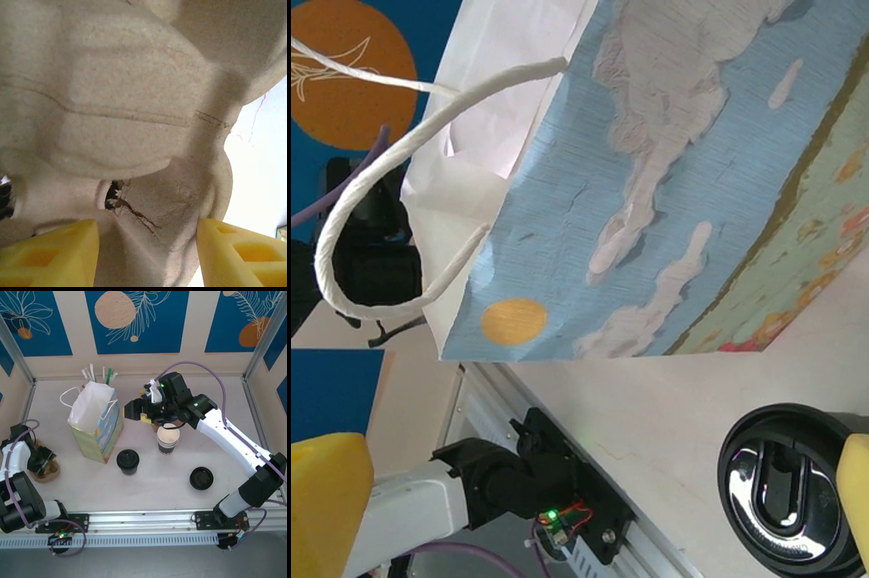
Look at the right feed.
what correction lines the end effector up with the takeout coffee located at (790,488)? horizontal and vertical right 3.6 in, down 4.7 in
